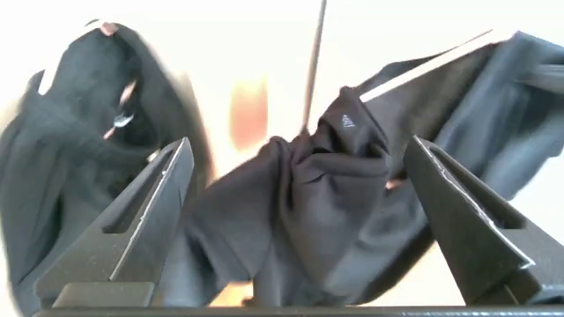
farther from camera: the surface at column 16, row 154 or the surface at column 141, row 148?
The surface at column 141, row 148
depth from camera for the surface at column 48, row 150
26.7 centimeters
Tell me the distance from the camera to the surface at column 128, row 69.
43.9 centimeters
